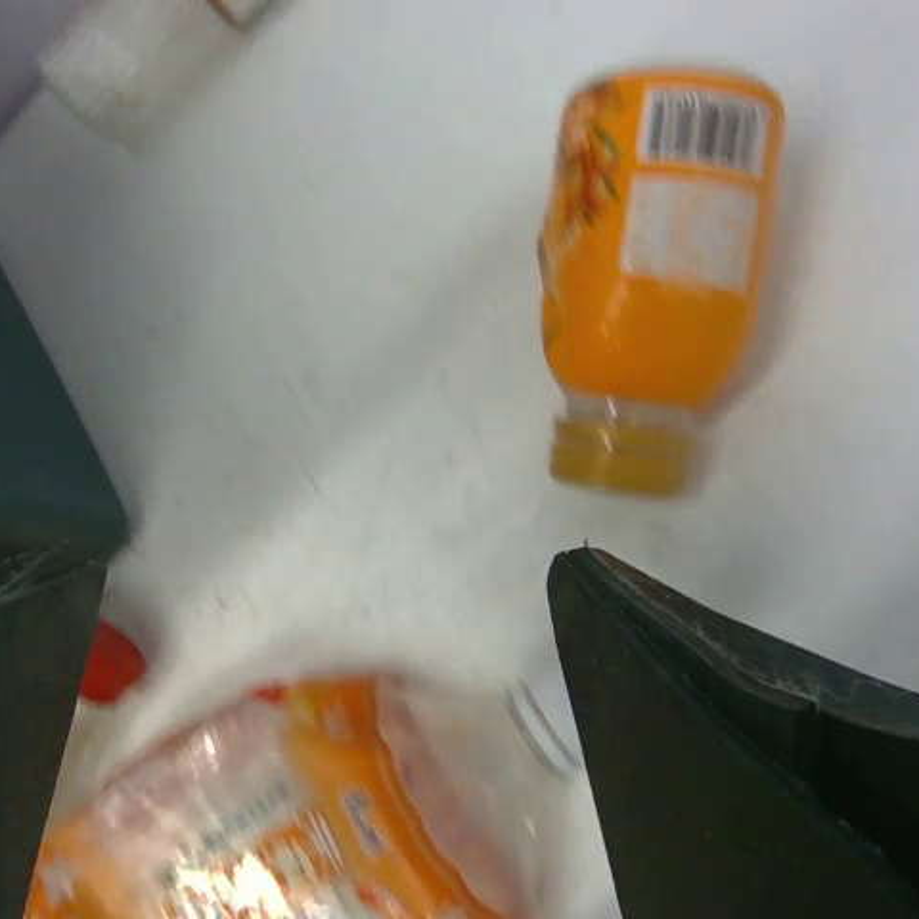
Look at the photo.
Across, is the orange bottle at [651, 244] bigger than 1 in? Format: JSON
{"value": true}
